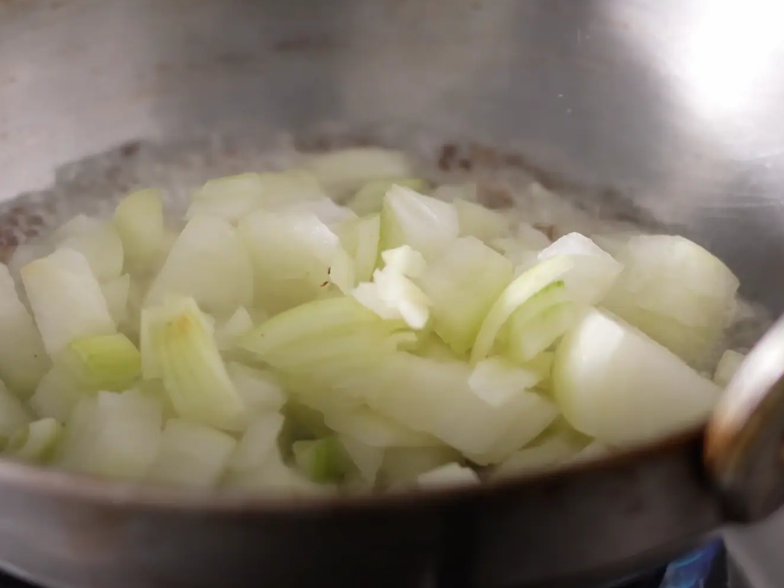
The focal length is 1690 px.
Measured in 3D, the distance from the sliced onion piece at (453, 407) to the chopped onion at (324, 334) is 26 mm.
